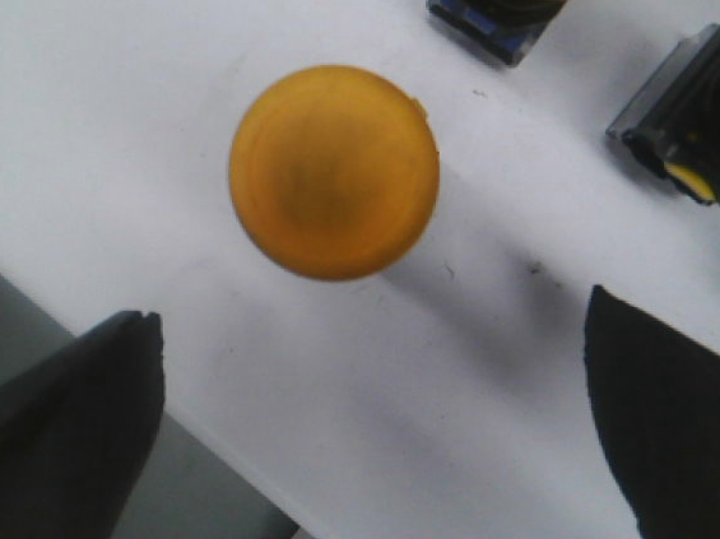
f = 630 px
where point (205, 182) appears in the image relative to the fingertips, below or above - Above.
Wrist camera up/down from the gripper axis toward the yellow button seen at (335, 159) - Up.
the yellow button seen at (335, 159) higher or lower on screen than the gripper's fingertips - Higher.
